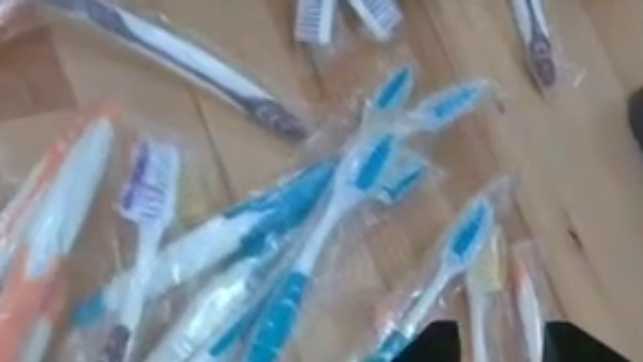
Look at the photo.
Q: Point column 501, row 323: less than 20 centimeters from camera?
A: no
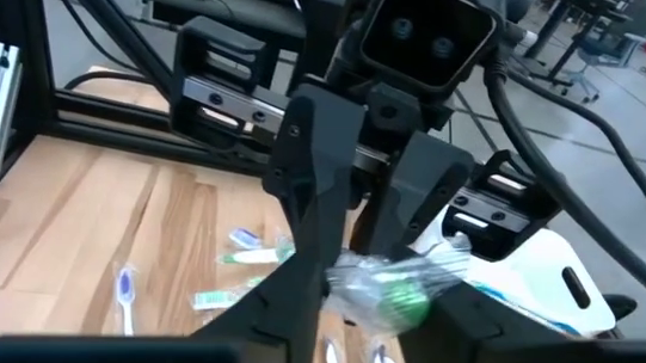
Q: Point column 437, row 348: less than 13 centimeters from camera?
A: yes
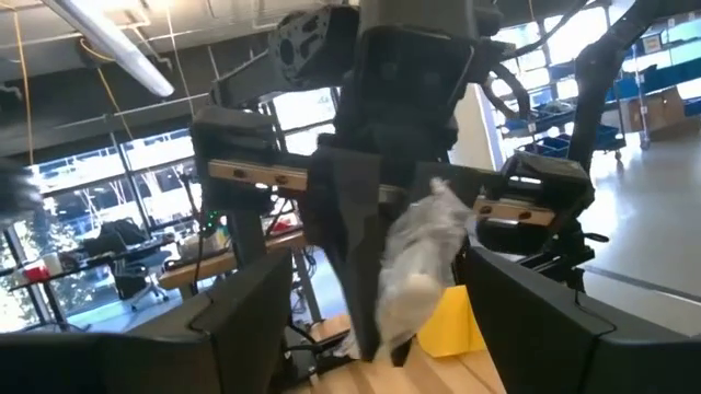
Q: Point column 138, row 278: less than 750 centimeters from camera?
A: yes
